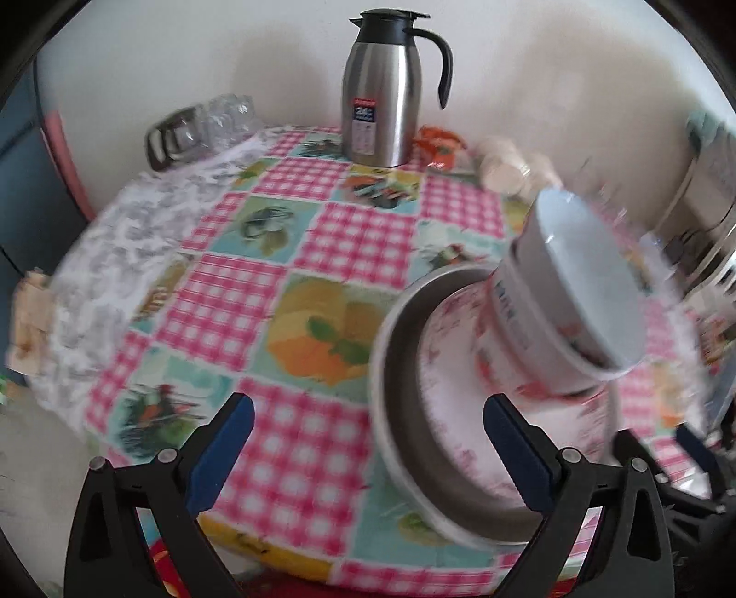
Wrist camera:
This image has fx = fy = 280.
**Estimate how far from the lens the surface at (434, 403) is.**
Roughly 0.168 metres from the viewpoint.

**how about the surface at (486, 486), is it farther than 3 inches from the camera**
Yes

